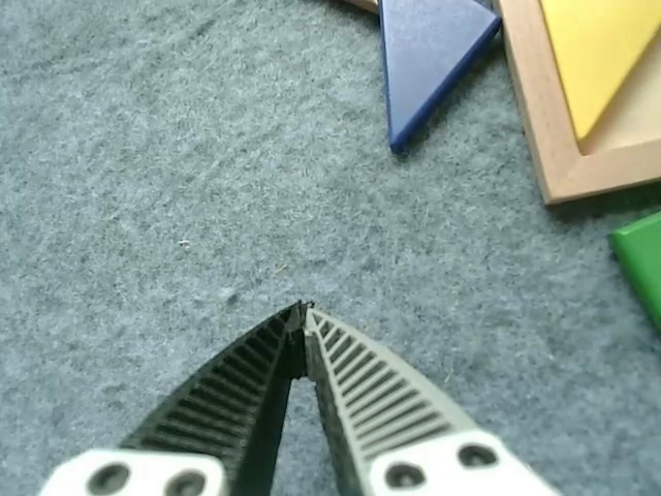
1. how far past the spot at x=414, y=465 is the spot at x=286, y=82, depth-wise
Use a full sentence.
Relative to the spot at x=414, y=465, the spot at x=286, y=82 is further back by 8.2 cm.
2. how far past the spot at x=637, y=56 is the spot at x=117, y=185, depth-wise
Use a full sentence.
Relative to the spot at x=637, y=56, the spot at x=117, y=185 is further back by 4.8 cm.
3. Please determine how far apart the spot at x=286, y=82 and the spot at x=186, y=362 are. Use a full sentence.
The segment joining the spot at x=286, y=82 and the spot at x=186, y=362 has a length of 9.8 cm.
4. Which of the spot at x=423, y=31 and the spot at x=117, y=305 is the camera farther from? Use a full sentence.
Comparing the spot at x=423, y=31 with the spot at x=117, y=305, the object at greater depth is the spot at x=117, y=305.
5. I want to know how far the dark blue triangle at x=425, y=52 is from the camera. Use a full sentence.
Looking through the camera, the dark blue triangle at x=425, y=52 is about 13.7 cm away.
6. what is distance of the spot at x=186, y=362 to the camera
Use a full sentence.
The camera sees the spot at x=186, y=362 at a depth of 15.4 cm.
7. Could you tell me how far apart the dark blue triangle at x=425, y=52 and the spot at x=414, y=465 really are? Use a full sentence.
Measured in 3D, the distance from the dark blue triangle at x=425, y=52 to the spot at x=414, y=465 is 11.3 cm.
